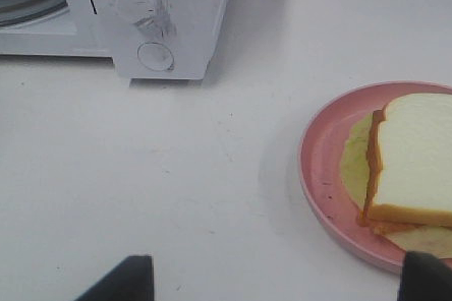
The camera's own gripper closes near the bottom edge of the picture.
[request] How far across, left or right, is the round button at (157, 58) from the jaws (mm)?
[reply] 111 mm left.
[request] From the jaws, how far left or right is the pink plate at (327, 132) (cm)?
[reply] 5.6 cm right.
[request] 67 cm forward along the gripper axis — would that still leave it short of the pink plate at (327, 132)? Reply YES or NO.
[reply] NO.
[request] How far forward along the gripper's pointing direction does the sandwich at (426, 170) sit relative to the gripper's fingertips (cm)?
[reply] 26.3 cm.
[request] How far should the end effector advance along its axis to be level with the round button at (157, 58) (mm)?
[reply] 418 mm.
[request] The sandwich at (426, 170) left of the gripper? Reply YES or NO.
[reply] NO.
